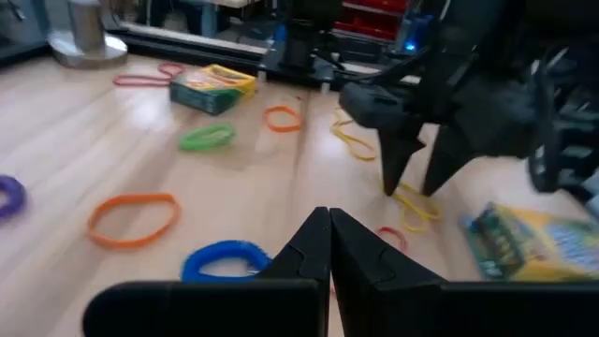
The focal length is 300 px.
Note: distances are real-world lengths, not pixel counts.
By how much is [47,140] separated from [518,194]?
502 mm

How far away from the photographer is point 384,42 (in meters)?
3.396

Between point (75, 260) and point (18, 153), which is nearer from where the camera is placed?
point (75, 260)

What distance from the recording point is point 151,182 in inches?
10.47

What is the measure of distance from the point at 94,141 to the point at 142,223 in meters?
0.132

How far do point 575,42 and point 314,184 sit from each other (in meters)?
0.211

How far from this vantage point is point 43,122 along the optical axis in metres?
0.313

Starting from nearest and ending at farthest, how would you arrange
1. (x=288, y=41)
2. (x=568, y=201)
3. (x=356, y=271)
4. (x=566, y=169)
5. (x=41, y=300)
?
(x=356, y=271) → (x=41, y=300) → (x=568, y=201) → (x=288, y=41) → (x=566, y=169)

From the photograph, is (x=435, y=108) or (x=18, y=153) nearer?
(x=435, y=108)

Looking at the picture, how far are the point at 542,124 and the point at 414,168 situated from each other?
0.162 metres

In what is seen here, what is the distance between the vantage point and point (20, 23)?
2.478 metres

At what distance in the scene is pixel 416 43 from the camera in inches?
131.38

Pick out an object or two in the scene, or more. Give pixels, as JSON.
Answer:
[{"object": "blue coiled band", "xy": [220, 260]}]

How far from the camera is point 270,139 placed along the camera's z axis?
35.7cm

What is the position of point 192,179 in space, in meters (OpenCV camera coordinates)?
(-0.100, 0.007, 0.277)

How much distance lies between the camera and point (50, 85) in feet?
1.242

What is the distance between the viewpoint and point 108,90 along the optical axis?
0.394 meters

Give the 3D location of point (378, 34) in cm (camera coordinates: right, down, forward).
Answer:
(87.8, -157.2, 345.1)
